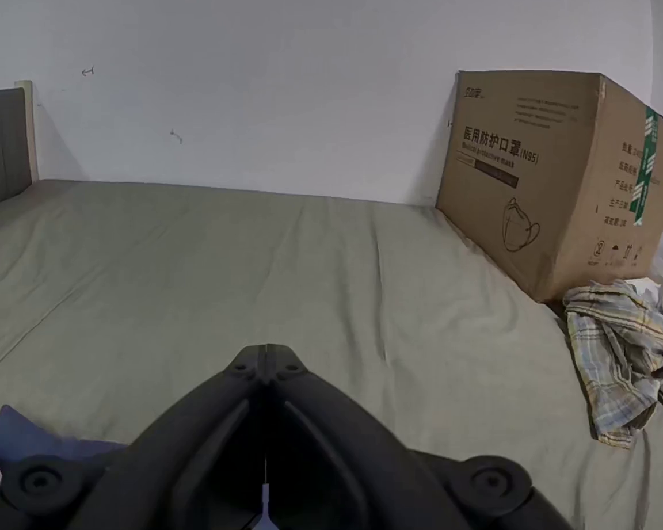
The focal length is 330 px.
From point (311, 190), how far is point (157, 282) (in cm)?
67.5

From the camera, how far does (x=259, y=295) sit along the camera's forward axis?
0.530m

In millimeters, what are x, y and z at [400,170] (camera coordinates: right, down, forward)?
(248, -317, 1092)

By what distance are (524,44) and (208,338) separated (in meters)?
1.375

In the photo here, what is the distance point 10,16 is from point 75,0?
0.319 m

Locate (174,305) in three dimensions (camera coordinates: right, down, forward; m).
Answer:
(-0.235, 0.068, 0.459)

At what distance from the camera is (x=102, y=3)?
61.3 cm

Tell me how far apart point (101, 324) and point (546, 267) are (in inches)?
33.09

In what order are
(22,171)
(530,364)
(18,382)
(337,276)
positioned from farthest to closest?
1. (22,171)
2. (337,276)
3. (530,364)
4. (18,382)

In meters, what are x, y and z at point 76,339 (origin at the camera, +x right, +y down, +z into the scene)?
(-0.332, 0.116, 0.342)

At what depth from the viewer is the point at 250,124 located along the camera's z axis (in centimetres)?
92.5

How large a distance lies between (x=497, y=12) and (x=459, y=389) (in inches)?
47.27

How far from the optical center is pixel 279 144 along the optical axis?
3.200ft

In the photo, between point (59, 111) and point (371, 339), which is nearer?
point (371, 339)

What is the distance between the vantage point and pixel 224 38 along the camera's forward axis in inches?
30.61

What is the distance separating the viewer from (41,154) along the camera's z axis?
2.633ft

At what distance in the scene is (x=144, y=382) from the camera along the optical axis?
1.072ft

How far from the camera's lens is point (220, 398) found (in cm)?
8.1

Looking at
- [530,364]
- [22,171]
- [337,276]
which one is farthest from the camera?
[22,171]

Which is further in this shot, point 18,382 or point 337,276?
point 337,276

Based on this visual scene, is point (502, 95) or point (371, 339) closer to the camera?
point (371, 339)

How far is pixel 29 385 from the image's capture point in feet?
0.835

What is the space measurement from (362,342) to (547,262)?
1.558 ft
